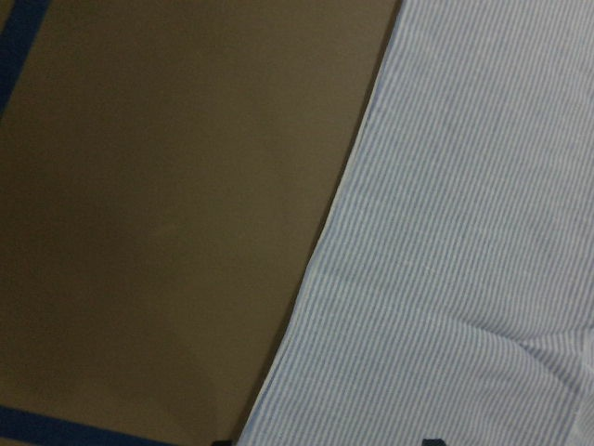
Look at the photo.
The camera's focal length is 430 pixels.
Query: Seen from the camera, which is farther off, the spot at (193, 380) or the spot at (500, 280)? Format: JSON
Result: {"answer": "spot at (500, 280)"}
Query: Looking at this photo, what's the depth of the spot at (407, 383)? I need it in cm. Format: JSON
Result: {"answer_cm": 17.3}
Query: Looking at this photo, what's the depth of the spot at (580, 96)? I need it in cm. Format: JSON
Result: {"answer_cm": 20.0}
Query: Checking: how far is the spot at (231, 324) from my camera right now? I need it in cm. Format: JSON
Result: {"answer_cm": 15.9}
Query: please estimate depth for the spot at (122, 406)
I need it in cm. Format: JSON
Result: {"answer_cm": 14.9}
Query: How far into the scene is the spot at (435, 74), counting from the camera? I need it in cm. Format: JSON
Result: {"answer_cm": 18.2}
